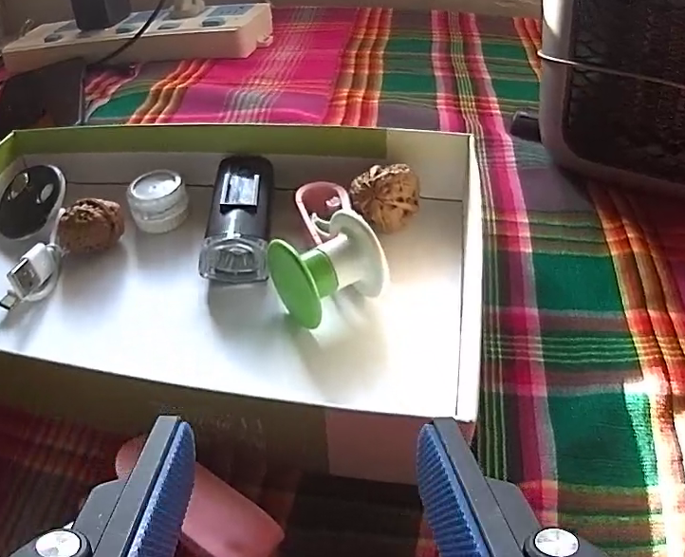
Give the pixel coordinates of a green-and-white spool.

(324,266)

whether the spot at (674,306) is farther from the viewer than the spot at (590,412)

Yep.

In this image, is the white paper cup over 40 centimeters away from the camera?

Not in this picture.

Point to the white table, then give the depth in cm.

Can't see any white table.

